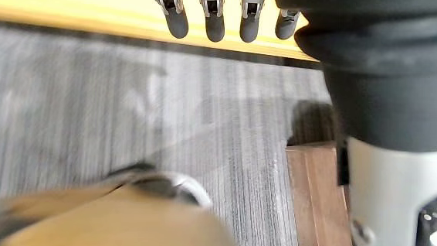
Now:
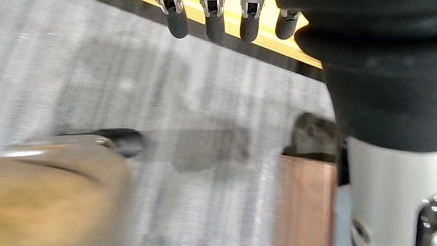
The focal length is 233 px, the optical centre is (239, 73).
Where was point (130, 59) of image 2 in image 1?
[125, 92]
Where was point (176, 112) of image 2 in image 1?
[182, 133]
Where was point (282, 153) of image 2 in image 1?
[287, 144]
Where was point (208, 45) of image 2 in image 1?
[197, 59]
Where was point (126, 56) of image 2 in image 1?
[120, 90]
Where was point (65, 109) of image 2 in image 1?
[72, 159]
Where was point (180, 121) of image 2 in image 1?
[188, 140]
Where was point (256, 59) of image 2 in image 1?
[246, 62]
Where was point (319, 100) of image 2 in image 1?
[310, 87]
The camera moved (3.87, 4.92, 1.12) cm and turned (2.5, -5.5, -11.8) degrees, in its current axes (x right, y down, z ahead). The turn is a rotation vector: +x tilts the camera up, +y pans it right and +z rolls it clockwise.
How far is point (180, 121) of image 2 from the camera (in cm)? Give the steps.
In image 1: (188, 140)
Lens distortion: small
Without the rotation = (188, 140) rotated by (-2.5, 5.5, 11.8) degrees = (197, 140)
Disparity in y = 140 - 121 = 19 px
Pixels from centre = 140 - 73 = 67 px
Depth = (focal length * move down - pixels from centre * move ahead) / disparity = (233 * 4.92 - 67 * 1.12) / 19 = (1146.36 - 75.04) / 19 = 1071.32 / 19 = 56.4 cm
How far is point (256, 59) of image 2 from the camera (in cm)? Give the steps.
In image 1: (246, 62)
Lens distortion: small
Without the rotation = (246, 62) rotated by (-2.5, 5.5, 11.8) degrees = (269, 76)
Disparity in y = 76 - 59 = 17 px
Pixels from centre = 76 - 73 = 3 px
Depth = (focal length * move down - pixels from centre * move ahead) / disparity = (233 * 4.92 - 3 * 1.12) / 17 = (1146.36 - 3.36) / 17 = 1143 / 17 = 67.2 cm
